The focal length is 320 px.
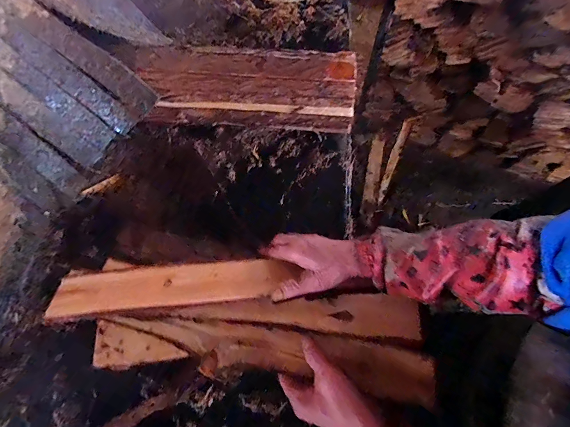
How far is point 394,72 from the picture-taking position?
1.182 m

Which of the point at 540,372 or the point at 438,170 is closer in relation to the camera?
the point at 540,372

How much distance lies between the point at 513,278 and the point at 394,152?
3.884ft

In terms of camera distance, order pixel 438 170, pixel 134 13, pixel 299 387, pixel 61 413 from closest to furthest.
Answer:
1. pixel 299 387
2. pixel 61 413
3. pixel 134 13
4. pixel 438 170

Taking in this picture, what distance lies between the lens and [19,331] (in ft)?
1.590

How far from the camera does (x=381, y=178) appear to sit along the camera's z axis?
58.67 inches

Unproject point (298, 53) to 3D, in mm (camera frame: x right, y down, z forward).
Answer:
(24, -286, 567)

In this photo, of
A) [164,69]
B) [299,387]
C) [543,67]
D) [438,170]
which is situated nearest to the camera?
[299,387]

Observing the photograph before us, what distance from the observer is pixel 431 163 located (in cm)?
143.7

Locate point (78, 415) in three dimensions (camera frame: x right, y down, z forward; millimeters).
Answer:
(-284, 277, 435)

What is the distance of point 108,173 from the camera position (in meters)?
0.591

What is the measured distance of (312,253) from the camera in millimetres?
425

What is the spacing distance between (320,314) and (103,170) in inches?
18.39

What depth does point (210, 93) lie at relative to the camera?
22.11 inches

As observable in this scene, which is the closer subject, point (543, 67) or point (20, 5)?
point (20, 5)

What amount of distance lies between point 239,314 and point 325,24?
2.275ft

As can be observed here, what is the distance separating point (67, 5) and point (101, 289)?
447 mm

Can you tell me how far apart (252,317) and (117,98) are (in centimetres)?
44.0

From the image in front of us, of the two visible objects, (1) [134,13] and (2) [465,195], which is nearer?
(1) [134,13]

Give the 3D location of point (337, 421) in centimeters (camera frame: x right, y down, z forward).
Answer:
(5.9, 23.3, 35.6)

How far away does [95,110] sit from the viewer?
1.784 ft

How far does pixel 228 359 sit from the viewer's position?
0.417 m

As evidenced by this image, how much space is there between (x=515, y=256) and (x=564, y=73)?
1025 mm
